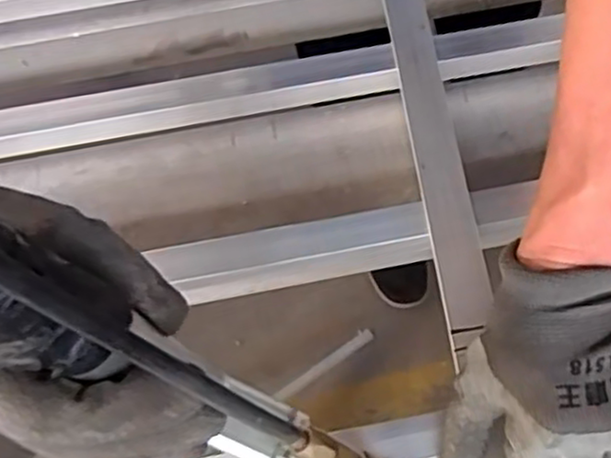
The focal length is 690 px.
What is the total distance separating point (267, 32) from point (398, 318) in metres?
0.672

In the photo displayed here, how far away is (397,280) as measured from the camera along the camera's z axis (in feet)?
3.845

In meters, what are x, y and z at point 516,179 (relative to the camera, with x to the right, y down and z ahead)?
(0.162, -0.037, 0.502)

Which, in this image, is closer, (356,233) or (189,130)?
(356,233)

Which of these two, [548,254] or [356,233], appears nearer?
[548,254]

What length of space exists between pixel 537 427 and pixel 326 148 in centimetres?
28.7

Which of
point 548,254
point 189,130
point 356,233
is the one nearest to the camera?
point 548,254

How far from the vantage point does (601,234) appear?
32.0 centimetres

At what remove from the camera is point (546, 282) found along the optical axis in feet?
1.076

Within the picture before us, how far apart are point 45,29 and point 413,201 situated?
0.340 metres

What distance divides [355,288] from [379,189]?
70.3 centimetres

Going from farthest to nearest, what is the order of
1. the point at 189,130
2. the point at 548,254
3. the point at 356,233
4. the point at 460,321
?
the point at 189,130
the point at 356,233
the point at 460,321
the point at 548,254

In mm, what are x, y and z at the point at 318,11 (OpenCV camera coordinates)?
(15, -195, 612)

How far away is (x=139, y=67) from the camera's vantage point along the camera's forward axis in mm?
638

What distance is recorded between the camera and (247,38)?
2.083ft

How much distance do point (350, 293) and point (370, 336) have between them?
8.0 cm

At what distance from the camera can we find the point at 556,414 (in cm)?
30.3

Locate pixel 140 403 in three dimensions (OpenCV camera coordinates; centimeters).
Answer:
(-6.1, 6.8, 29.2)

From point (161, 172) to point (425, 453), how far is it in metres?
0.283

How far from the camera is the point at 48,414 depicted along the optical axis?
28.0 centimetres

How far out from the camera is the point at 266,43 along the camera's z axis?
63.1 centimetres

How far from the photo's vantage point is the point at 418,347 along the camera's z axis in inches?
45.76
